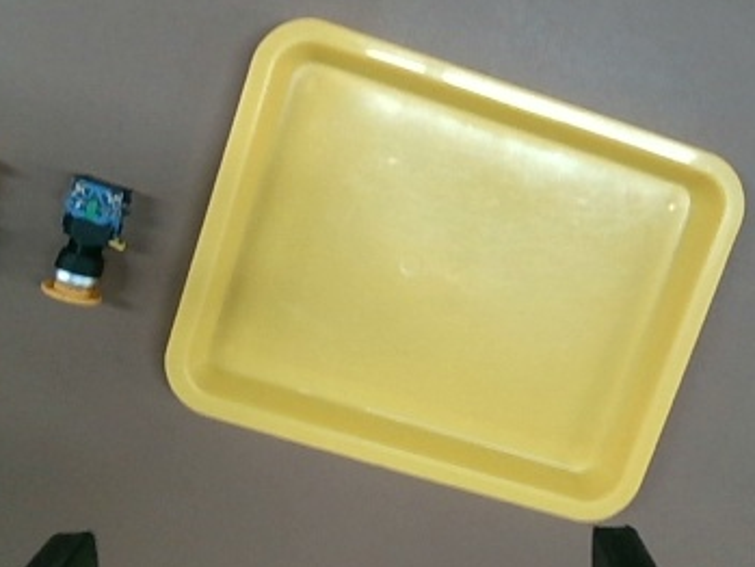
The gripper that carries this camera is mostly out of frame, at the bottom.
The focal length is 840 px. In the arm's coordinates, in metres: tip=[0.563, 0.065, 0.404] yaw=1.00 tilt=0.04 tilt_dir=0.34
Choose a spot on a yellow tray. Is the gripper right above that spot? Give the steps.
Yellow tray: pixel (453, 265)
Where the gripper would land: (357, 240)
Gap right in the image ≈ 0.064 m
Gap up in the image ≈ -0.018 m
Image right, in the arm's axes = (cos(yaw), sin(yaw)) = (cos(1.00), sin(1.00)) = (0.540, 0.841)
Image up, in the arm's axes = (-sin(yaw), cos(yaw)) = (-0.841, 0.540)
Move = gap right × image right + gap up × image up = 0.064 × (0.540, 0.841) + (-0.018) × (-0.841, 0.540) = (0.050, 0.044) m
Target = tip + move = (0.563, 0.065) + (0.050, 0.044) = (0.613, 0.109) m
Length of the move = √(0.050² + 0.044²) = 0.067 m
Lined up (within 0.02 m)? 0.067 ≥ 0.02, so no
